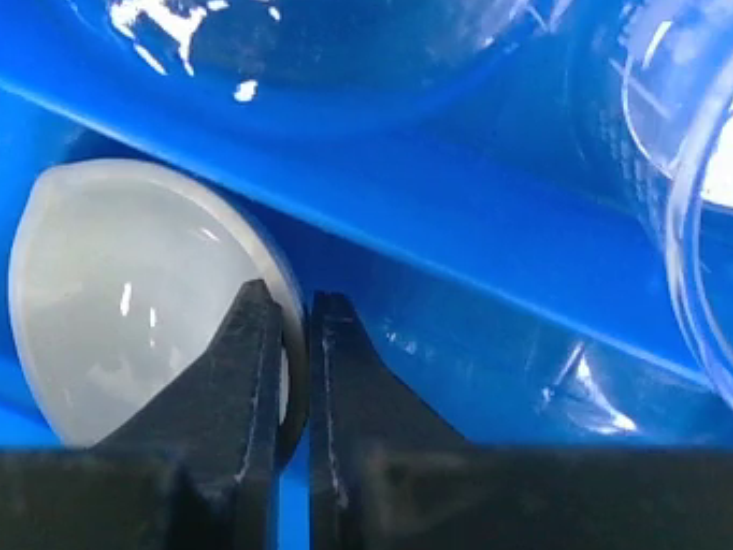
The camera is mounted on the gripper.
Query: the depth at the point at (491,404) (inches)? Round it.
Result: roughly 7in
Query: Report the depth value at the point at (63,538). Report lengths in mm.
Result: roughly 32mm
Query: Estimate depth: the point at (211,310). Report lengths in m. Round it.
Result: roughly 0.14m
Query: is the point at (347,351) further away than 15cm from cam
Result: no
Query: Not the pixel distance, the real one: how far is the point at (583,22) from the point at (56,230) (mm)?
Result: roughly 97mm
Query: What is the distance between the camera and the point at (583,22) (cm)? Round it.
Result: roughly 14cm
